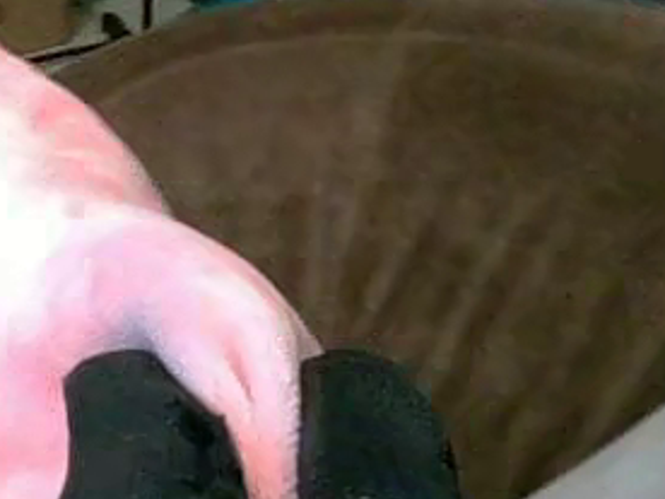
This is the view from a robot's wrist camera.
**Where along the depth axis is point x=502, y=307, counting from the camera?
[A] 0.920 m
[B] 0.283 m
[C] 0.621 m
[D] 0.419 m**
[C] 0.621 m

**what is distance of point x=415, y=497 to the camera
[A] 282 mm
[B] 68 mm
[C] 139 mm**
[B] 68 mm

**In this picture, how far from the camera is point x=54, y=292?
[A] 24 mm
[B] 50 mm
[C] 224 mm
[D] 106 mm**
[D] 106 mm

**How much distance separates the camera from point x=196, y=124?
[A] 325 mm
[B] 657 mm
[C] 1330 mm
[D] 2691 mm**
[B] 657 mm

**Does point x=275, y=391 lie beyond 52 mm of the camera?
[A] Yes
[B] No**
[A] Yes

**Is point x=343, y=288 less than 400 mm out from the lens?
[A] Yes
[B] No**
[B] No

